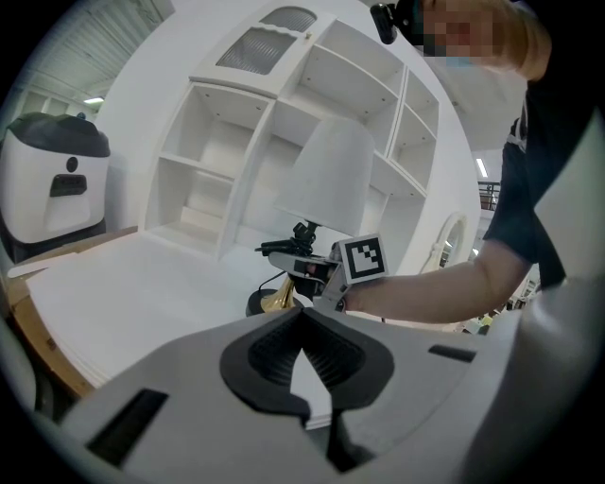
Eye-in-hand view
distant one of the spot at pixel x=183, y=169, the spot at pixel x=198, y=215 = The spot at pixel x=198, y=215.
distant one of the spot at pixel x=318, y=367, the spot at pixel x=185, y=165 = The spot at pixel x=185, y=165.
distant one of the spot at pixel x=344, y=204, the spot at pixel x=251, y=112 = The spot at pixel x=251, y=112.
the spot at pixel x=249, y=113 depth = 37.8 cm.
